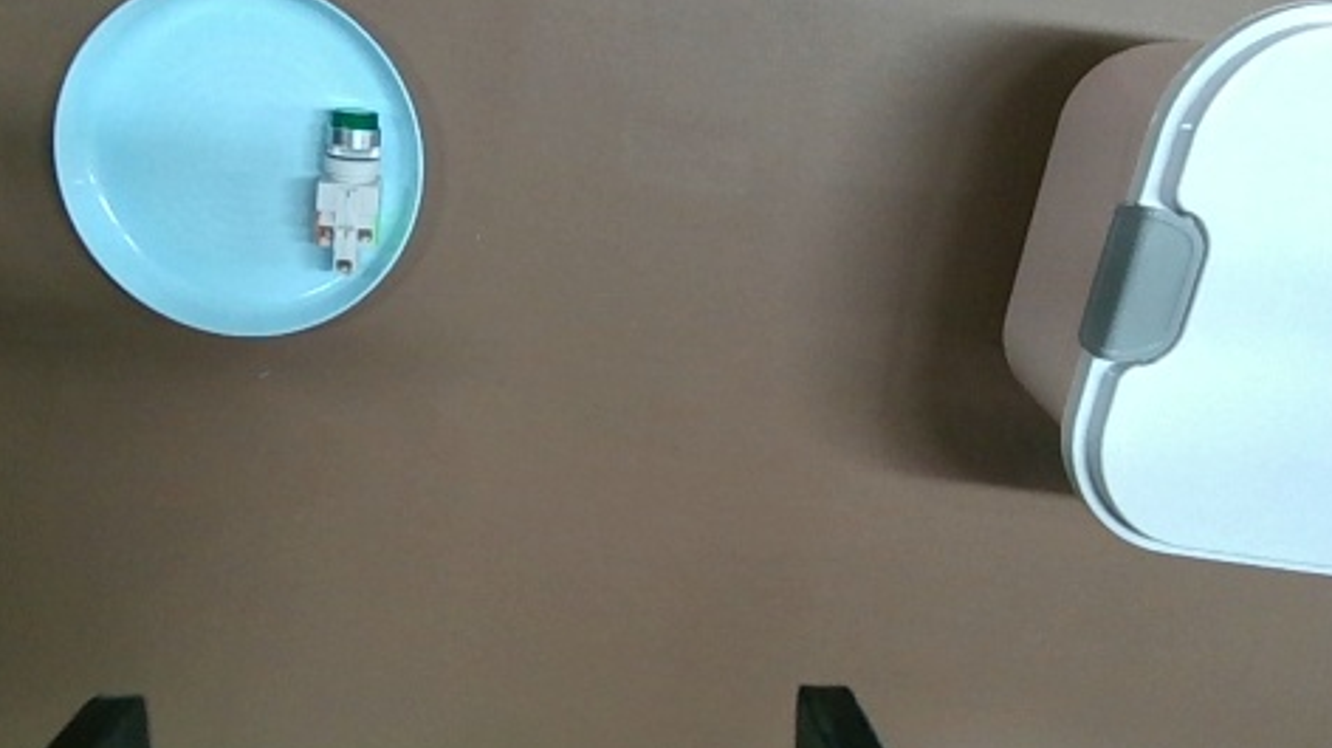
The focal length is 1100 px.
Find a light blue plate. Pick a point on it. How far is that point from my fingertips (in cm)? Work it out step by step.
Where the fingertips would meet: pixel (479, 714), depth ≈ 16.4 cm
Light blue plate: pixel (196, 100), depth ≈ 55.7 cm
Forward = object depth − fingertip depth = 55.7 − 16.4 = 39.3 cm
Right of the fingertips ≈ -16.9 cm
Down from the fingertips ≈ -16.5 cm
Straight-line distance = √(forward² + right² + down²) = √(39.3² + (-16.9)² + (-16.5)²) = 45.9 cm
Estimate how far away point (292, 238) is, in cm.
57.6
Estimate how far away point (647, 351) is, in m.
0.606
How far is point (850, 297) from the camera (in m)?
0.600
